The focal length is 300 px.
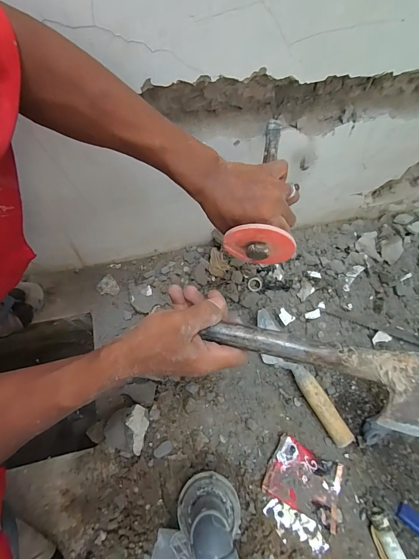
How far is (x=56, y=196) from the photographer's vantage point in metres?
0.458

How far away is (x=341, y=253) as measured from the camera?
0.667 metres

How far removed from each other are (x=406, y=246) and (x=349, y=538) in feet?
1.795

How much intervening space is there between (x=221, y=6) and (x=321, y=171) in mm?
319

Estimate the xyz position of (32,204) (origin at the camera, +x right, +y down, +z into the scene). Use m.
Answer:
(-0.283, -0.122, 0.458)

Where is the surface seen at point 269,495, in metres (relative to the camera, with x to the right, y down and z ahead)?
(0.089, 0.326, 0.491)

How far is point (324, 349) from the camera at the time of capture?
0.895ft

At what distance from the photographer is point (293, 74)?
0.354 m

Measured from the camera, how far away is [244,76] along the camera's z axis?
0.345m

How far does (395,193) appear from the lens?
0.678 meters

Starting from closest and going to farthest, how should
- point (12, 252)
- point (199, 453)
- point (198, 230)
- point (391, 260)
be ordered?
1. point (12, 252)
2. point (199, 453)
3. point (198, 230)
4. point (391, 260)

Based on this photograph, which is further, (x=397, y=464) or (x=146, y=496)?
(x=397, y=464)

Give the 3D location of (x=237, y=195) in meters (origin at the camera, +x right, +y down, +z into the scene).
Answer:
(0.028, -0.089, 0.309)

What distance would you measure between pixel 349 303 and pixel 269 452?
0.324 metres

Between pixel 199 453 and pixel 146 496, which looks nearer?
pixel 146 496

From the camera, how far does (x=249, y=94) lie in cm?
40.9

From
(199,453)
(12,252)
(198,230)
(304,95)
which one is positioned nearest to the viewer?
(12,252)

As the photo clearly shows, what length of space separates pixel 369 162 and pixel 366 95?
0.399 ft

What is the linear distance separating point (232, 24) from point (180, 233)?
35.3 cm

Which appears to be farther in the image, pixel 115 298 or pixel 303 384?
pixel 115 298

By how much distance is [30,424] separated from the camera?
0.858ft

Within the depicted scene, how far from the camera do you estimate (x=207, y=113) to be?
42.4 cm

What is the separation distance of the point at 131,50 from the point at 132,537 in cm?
62.4
